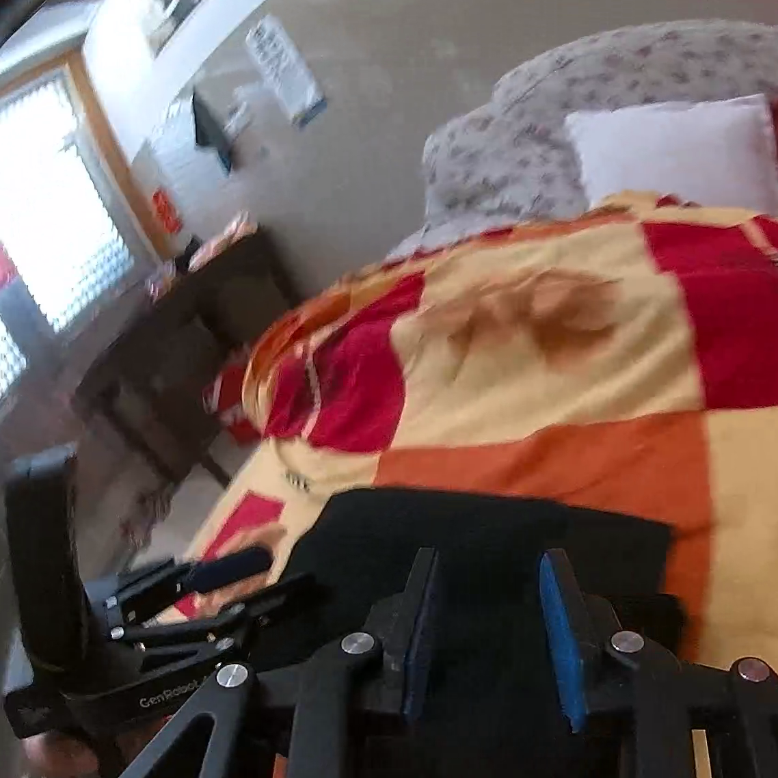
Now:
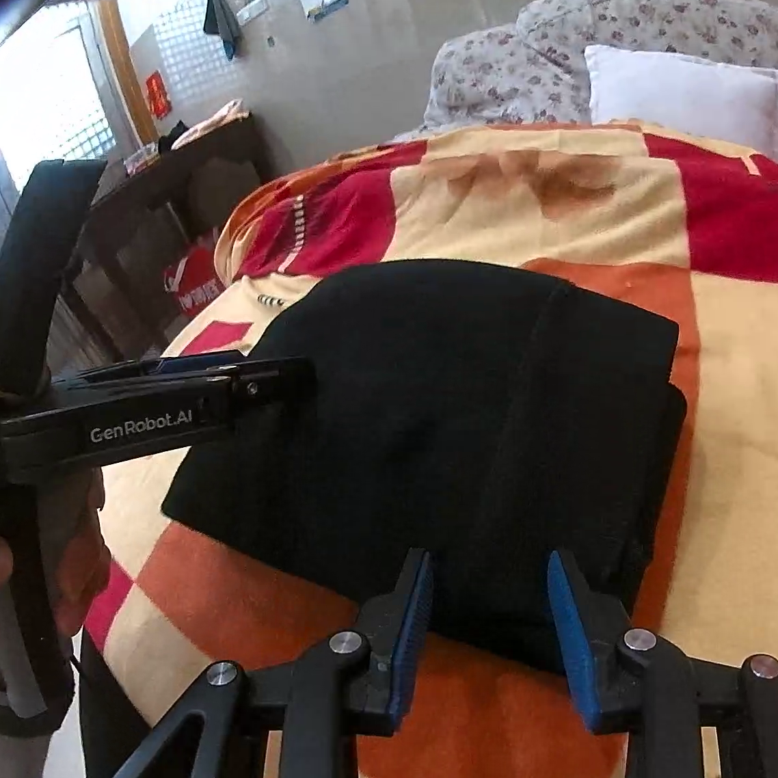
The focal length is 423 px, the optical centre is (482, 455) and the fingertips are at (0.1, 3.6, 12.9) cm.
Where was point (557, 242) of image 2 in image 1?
[565, 399]
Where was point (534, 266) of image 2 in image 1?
[544, 440]
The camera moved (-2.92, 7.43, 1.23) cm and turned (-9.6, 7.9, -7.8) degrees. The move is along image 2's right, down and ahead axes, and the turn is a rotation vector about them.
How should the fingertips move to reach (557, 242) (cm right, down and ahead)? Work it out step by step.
Match in image 1: (565, 399)
Lens distortion: too large to triangulate
Depth ≈ 28.2 cm
Right of the camera ≈ 5.6 cm
Down from the camera ≈ -15.8 cm
Offset = (right, down, depth) - fingertips = (5.6, -15.8, 28.2) - (0.1, 3.6, 12.9) = (5.5, -19.4, 15.3) cm
If I closed now, would that point be between the fingertips? no
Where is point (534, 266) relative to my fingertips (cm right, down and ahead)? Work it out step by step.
Match in image 1: (544, 440)
Lens distortion: too large to triangulate
Depth ≈ 27.2 cm
Right of the camera ≈ 3.6 cm
Down from the camera ≈ -13.2 cm
Offset = (right, down, depth) - fingertips = (3.6, -13.2, 27.2) - (0.1, 3.6, 12.9) = (3.5, -16.8, 14.3) cm
If I closed now, would that point be between the fingertips? no
